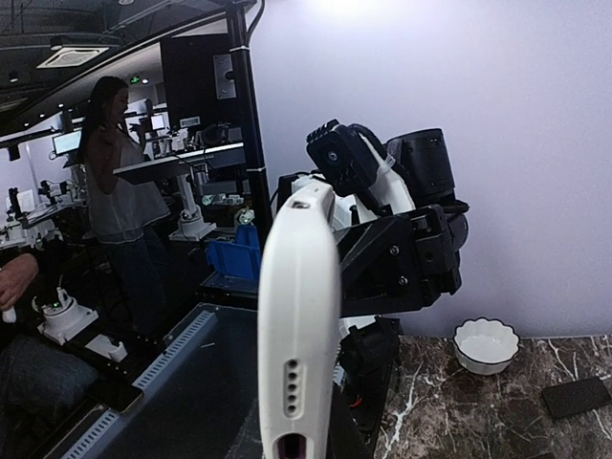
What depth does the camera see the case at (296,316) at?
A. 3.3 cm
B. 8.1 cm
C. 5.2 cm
C.
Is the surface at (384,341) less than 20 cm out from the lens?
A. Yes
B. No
B.
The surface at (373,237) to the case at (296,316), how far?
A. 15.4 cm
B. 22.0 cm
A.
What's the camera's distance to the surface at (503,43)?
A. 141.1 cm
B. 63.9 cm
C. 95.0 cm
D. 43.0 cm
D.
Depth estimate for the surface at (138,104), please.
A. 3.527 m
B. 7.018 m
A.
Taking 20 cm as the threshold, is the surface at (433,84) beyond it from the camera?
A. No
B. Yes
B.
